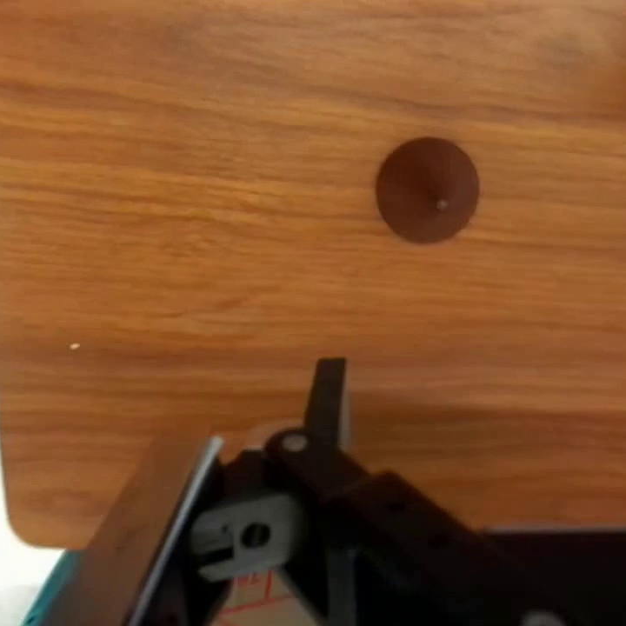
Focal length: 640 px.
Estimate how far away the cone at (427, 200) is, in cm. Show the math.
True span ≈ 3.9 cm
Endpoints: (427, 136), (427, 243)
Span in the image = 243 − 136 = 107 px
Depth = focal length × true span / span in the image = 640 × 3.9 / 107 = 23.3 cm
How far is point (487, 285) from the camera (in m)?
0.250
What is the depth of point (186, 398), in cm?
26.0
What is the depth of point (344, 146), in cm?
23.3
